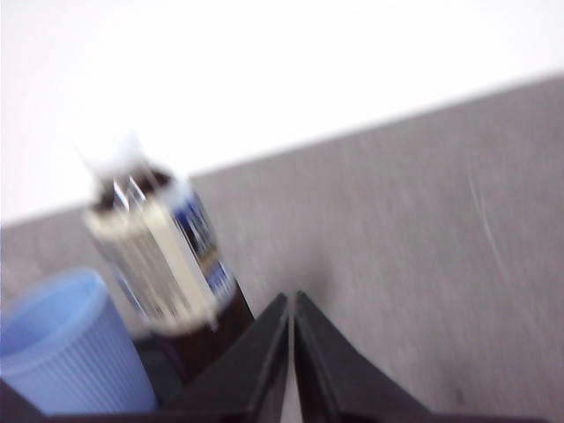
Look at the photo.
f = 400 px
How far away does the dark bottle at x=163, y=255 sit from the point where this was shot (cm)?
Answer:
about 21.4 cm
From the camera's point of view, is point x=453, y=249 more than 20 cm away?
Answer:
yes
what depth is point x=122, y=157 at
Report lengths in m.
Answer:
about 0.204 m
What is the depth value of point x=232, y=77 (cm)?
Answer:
about 64.2 cm
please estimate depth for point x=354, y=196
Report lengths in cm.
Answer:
about 49.0 cm
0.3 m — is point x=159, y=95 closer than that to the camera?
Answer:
no
